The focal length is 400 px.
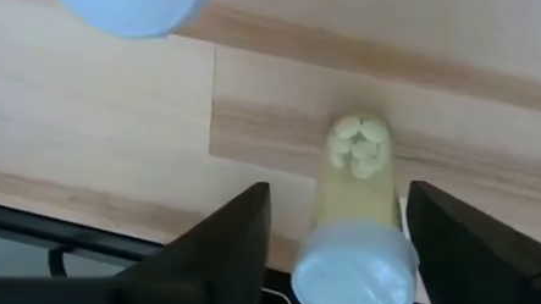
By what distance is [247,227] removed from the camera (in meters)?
0.080

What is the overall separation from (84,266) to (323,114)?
13.3cm

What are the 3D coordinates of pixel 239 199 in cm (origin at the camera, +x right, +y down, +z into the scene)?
(-0.7, 1.1, 9.5)

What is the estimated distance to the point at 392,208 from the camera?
9.3cm

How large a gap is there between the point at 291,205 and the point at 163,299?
0.100 metres

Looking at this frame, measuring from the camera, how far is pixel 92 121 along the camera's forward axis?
14.3cm

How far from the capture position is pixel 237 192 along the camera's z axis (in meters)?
0.146

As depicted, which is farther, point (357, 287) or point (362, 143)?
point (362, 143)

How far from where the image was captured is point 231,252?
0.230 ft

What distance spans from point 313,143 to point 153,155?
58 millimetres

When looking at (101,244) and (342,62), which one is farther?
(101,244)

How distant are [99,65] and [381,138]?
91mm

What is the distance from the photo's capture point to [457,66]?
0.343ft

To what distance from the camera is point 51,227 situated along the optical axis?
0.179 metres

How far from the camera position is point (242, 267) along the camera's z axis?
78mm

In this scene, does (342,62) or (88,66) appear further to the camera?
(88,66)

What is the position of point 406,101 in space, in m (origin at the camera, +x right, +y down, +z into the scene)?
(0.040, -0.015, 0.113)
